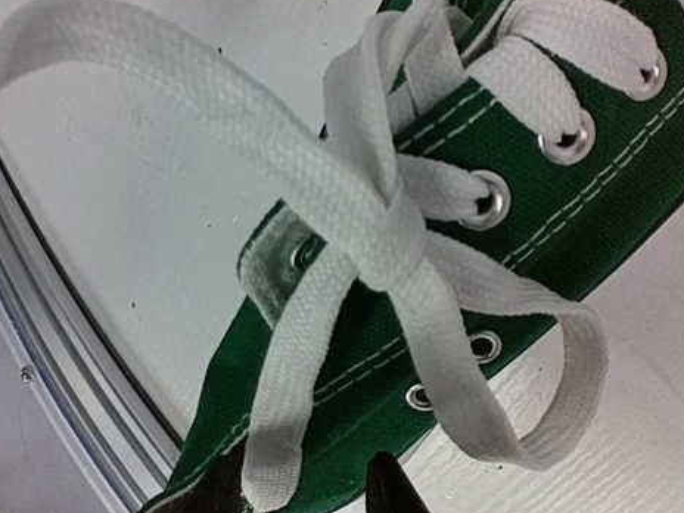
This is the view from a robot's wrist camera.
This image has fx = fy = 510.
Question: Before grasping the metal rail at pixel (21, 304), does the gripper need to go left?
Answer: yes

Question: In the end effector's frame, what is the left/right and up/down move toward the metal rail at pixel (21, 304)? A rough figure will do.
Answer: 179 millimetres to the left; 87 millimetres down

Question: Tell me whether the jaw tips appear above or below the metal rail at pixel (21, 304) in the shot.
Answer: below

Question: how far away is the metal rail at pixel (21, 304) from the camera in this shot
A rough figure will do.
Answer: ~281 millimetres

